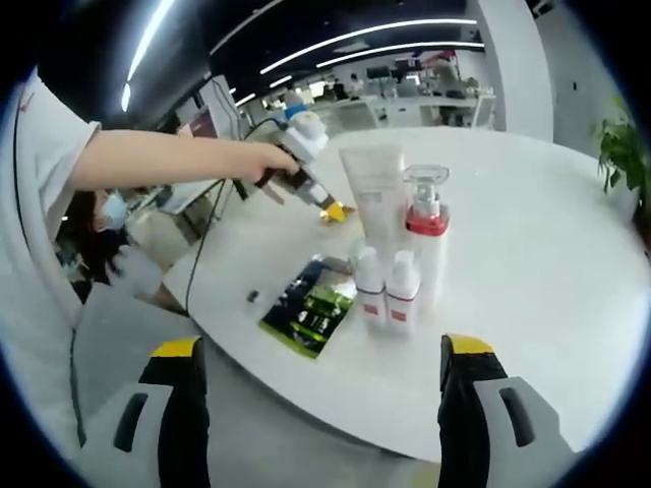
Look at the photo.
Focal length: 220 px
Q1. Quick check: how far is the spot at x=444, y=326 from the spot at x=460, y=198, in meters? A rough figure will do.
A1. The distance is about 0.29m.

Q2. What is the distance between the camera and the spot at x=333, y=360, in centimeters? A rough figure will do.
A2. I'd say 23cm.

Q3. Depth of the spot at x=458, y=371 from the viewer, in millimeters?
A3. 66mm or so.

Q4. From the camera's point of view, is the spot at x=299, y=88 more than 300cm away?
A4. Yes.

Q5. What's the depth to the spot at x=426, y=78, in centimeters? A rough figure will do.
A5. 265cm or so.

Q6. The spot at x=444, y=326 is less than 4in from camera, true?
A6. No.

